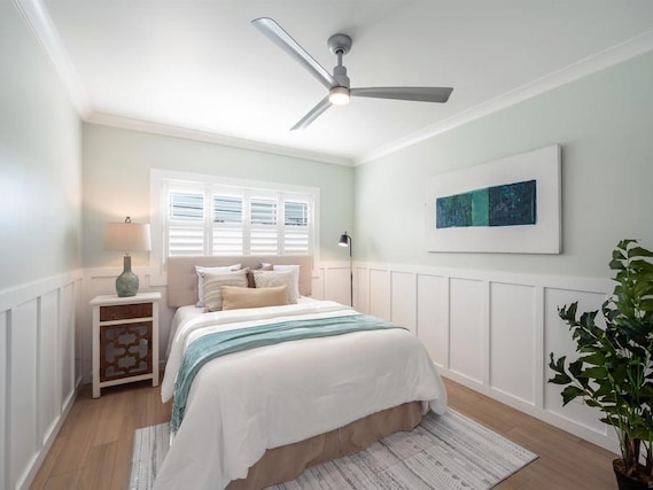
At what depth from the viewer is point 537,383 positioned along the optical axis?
7.76 feet

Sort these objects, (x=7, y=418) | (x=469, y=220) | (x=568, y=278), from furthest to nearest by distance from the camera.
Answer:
(x=469, y=220), (x=568, y=278), (x=7, y=418)

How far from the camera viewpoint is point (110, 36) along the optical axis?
199 centimetres

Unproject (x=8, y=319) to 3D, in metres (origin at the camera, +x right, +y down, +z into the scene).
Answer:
(-1.53, 0.36, 1.54)

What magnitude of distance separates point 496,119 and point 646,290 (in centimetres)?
179

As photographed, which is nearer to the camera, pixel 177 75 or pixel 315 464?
pixel 315 464

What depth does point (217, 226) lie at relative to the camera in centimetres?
375

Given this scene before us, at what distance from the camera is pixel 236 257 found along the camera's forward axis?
374 centimetres

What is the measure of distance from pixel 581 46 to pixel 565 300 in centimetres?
174

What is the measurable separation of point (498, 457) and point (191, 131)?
13.5 feet

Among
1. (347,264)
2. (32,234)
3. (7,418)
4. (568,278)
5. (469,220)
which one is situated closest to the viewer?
(7,418)

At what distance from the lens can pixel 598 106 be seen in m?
2.06

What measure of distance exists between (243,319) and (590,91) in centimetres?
311

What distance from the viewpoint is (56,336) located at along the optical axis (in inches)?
89.3

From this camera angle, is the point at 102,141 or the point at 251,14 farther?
the point at 102,141

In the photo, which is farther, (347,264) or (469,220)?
(347,264)

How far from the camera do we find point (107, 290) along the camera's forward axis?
10.5ft

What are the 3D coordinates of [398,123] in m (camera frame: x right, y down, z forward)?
(0.78, -1.30, 3.23)

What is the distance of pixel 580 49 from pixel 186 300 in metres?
4.00

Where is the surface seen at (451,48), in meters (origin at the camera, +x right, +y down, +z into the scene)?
(0.83, -1.30, 1.98)

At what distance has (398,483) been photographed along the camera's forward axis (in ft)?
5.70

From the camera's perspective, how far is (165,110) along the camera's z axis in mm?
3049

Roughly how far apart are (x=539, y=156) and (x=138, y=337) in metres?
3.88
